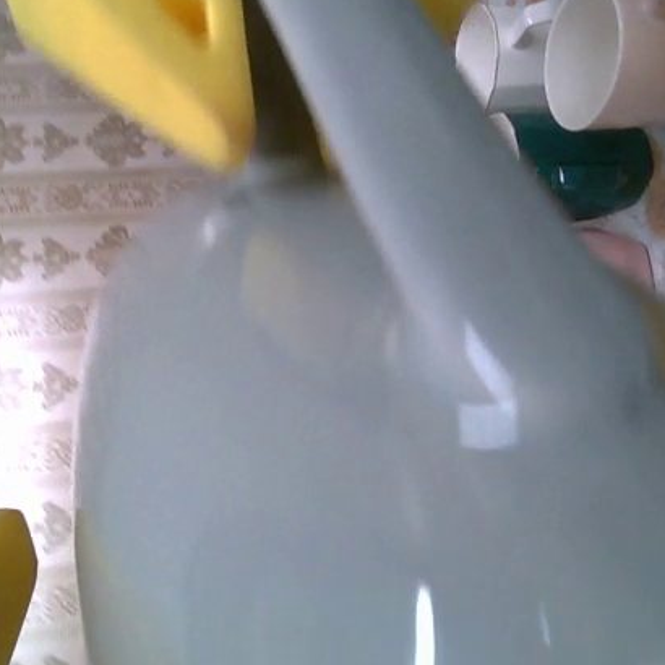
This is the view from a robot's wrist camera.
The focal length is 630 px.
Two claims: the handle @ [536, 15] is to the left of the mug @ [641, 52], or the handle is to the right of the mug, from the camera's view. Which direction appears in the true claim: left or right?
left
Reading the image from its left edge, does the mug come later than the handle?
yes
